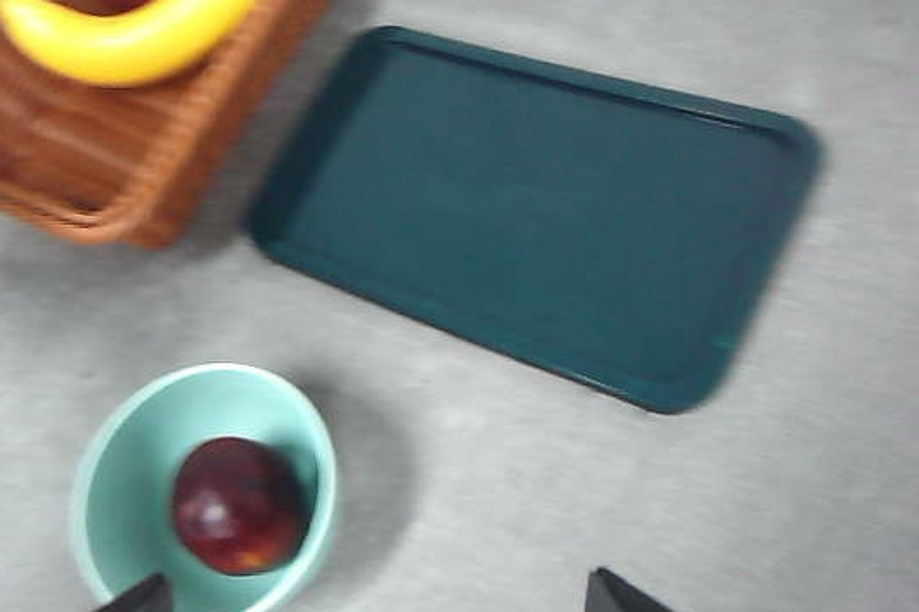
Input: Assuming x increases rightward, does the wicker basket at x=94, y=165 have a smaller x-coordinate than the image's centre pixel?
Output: yes
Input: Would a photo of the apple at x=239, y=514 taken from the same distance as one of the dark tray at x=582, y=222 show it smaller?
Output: yes
